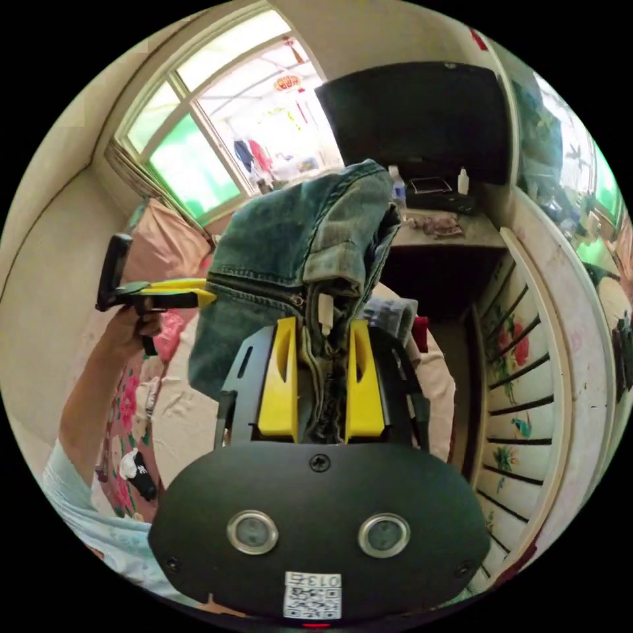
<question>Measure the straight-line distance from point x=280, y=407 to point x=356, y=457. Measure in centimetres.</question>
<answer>About 3.4 cm.</answer>
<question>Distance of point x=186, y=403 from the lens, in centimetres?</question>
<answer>About 63.8 cm.</answer>
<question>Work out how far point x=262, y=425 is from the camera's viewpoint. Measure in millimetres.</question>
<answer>About 61 mm.</answer>
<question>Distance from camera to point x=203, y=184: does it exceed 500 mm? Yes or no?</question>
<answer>Yes.</answer>
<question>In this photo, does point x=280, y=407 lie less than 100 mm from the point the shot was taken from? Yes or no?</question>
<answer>Yes.</answer>
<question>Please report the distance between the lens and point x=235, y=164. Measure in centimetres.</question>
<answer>About 106.4 cm.</answer>
